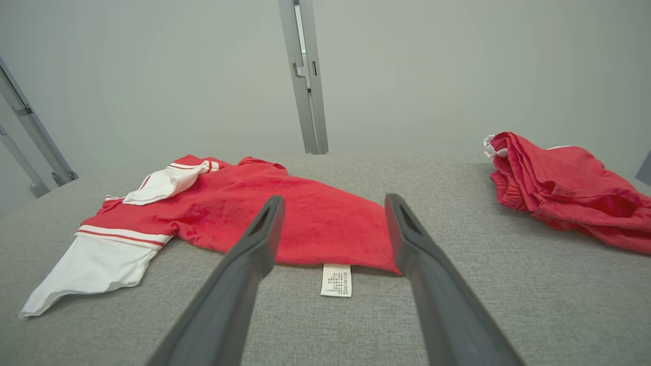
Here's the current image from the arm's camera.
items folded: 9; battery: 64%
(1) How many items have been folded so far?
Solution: So far, 9 items have been folded.
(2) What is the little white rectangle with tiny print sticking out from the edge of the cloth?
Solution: It's a fabric care label.
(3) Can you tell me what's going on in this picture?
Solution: Two gripper fingers reach over a grey surface where a red and white garment is spread out on the left and a crumpled red one lies on the right.
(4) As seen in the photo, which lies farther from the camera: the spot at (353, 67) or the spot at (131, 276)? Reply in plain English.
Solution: The spot at (353, 67) is further away.
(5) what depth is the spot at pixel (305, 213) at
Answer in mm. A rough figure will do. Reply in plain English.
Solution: Around 263 millimetres.
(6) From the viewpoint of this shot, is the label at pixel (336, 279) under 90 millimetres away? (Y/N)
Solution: N
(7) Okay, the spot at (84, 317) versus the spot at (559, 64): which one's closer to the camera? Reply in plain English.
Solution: The spot at (84, 317) is nearer.
